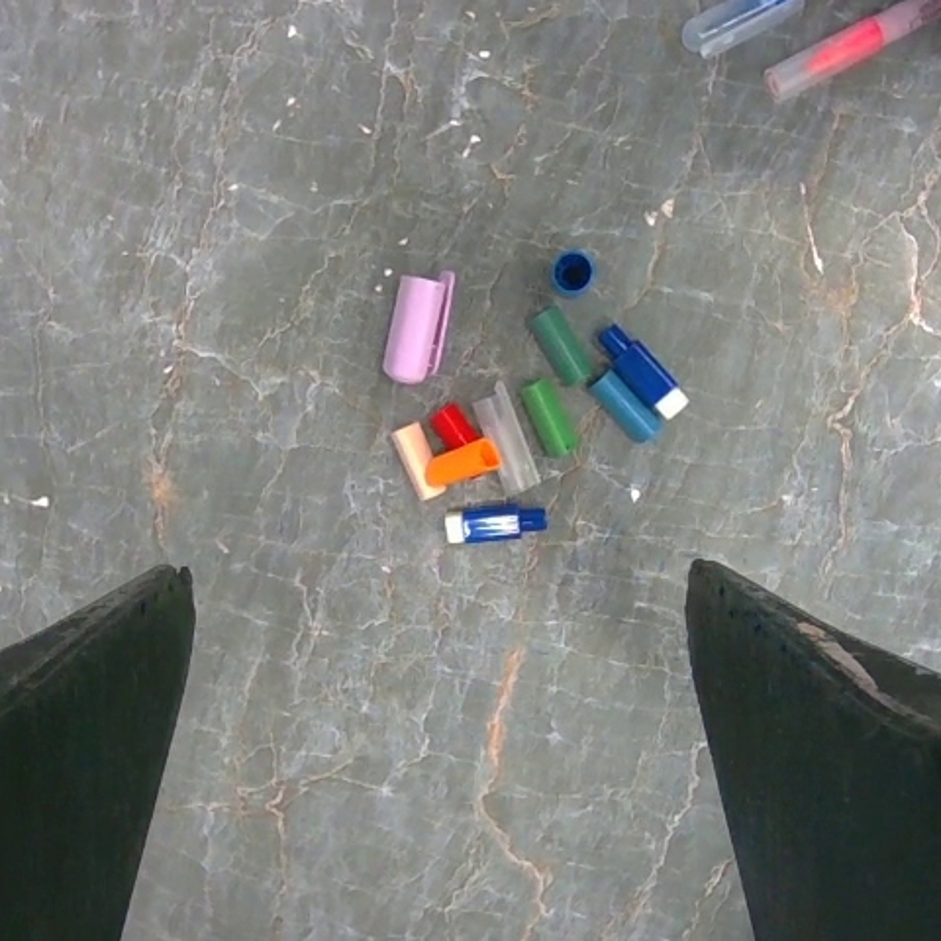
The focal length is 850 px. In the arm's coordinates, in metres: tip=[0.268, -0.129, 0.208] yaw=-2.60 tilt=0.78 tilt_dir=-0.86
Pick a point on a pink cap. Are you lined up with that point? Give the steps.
Pink cap: at (424, 295)
Spot straight below the gripper: (521, 464)
Offset right in the image ≈ -0.035 m
Offset up in the image ≈ 0.064 m
Image right, in the arm's axes = (cos(yaw), sin(yaw)) = (cos(-2.60), sin(-2.60)) = (-0.857, -0.516)
Image up, in the arm's axes = (-sin(yaw), cos(yaw)) = (0.516, -0.857)
Move = offset right * image right + offset up * image up = -0.035 * (-0.857, -0.516) + 0.064 * (0.516, -0.857) = (0.063, -0.037) m
Target = tip + move = (0.268, -0.129) + (0.063, -0.037) = (0.331, -0.166) m
Length of the move = sqrt(0.063^2 + (-0.037)^2) = 0.073 m
Lined up (within 0.02 m)? 0.073 >= 0.02, so no
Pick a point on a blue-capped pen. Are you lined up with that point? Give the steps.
Blue-capped pen: at (483, 524)
Spot straight below the gripper: (521, 464)
Offset right in the image ≈ -0.014 m
Offset up in the image ≈ -0.024 m
Image right, in the arm's axes = (cos(yaw), sin(yaw)) = (cos(-2.60), sin(-2.60)) = (-0.857, -0.516)
Image up, in the arm's axes = (-sin(yaw), cos(yaw)) = (0.516, -0.857)
Move = offset right * image right + offset up * image up = -0.014 * (-0.857, -0.516) + (-0.024) * (0.516, -0.857) = (0.000, 0.028) m
Target = tip + move = (0.268, -0.129) + (0.000, 0.028) = (0.268, -0.101) m
Length of the move = sqrt(0.000^2 + 0.028^2) = 0.028 m
Lined up (within 0.02 m)? 0.028 >= 0.02, so no
